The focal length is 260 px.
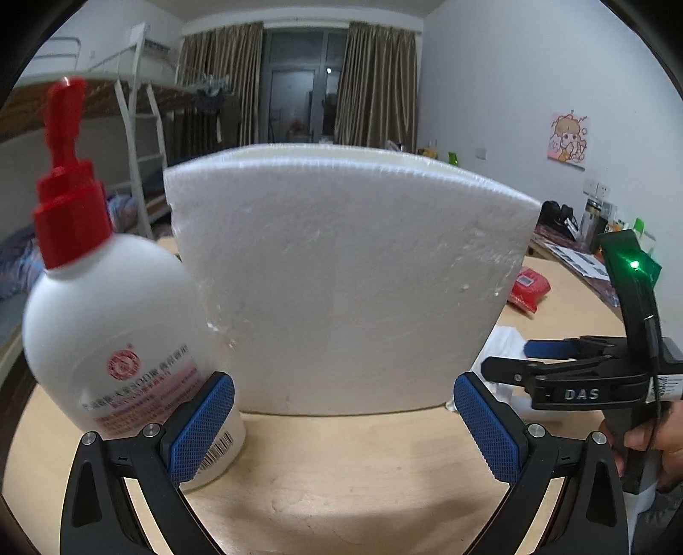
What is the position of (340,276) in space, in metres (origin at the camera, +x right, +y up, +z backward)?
(-0.001, 0.008, -0.108)

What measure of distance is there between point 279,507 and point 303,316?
4.59 inches

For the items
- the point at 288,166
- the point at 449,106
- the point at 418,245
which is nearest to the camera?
the point at 288,166

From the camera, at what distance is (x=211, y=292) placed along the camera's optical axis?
4.21 inches

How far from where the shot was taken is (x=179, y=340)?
8.0cm

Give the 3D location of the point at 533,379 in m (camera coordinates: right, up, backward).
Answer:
(0.113, -0.049, -0.121)

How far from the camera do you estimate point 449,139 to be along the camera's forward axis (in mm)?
2146

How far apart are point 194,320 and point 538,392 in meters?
0.171

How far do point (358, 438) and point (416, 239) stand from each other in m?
0.136

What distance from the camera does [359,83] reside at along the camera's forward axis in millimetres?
2570

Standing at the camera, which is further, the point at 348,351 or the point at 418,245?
the point at 348,351

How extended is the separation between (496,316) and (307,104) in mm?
3805

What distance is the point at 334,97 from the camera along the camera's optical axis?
2.812 m

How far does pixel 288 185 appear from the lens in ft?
0.281

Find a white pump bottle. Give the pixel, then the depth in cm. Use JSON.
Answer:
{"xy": [120, 342], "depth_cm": 5.8}

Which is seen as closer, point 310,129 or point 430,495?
point 430,495

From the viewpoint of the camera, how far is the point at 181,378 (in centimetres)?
8.4

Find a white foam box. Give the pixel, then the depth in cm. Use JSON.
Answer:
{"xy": [350, 290], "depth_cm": 11.3}

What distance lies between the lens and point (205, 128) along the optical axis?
2.650 meters
